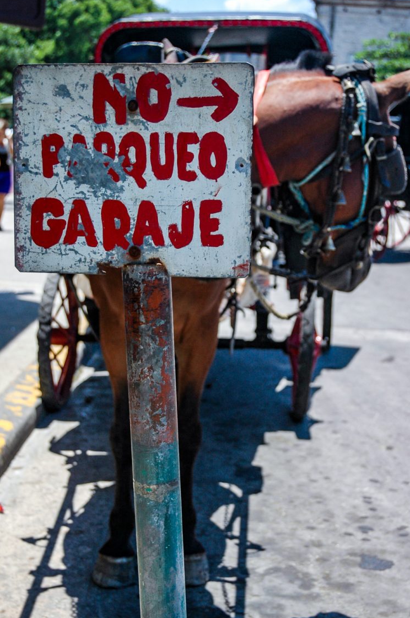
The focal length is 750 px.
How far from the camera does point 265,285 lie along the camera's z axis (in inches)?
214

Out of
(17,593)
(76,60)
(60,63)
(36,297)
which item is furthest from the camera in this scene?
(76,60)

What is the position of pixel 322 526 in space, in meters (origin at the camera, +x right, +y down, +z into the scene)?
(0.61, 1.14, 3.90)

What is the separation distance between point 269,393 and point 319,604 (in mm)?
2813

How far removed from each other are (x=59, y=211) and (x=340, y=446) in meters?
3.57

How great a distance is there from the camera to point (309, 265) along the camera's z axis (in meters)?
3.54

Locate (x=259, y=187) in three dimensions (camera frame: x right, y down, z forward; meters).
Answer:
(0.23, -0.52, 3.23)

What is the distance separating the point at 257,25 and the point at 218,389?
2.70 metres

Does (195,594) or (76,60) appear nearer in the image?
(195,594)

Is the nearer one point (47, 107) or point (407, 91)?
point (47, 107)

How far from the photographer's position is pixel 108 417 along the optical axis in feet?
17.1

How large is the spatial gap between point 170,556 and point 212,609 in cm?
139

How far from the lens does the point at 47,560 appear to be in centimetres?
348

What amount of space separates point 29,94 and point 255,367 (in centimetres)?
499

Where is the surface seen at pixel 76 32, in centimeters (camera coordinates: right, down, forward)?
(-557, -1197, 3310)

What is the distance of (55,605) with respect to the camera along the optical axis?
3139 millimetres

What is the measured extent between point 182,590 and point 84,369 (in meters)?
4.50

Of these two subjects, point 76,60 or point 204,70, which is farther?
point 76,60

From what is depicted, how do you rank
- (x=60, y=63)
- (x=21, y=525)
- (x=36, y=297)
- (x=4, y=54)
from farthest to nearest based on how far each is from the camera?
(x=4, y=54) → (x=36, y=297) → (x=21, y=525) → (x=60, y=63)

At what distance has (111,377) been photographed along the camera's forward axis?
3390 mm

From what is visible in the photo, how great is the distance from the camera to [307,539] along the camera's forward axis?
3.76 metres

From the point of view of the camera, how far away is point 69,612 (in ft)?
10.2

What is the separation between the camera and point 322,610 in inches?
124
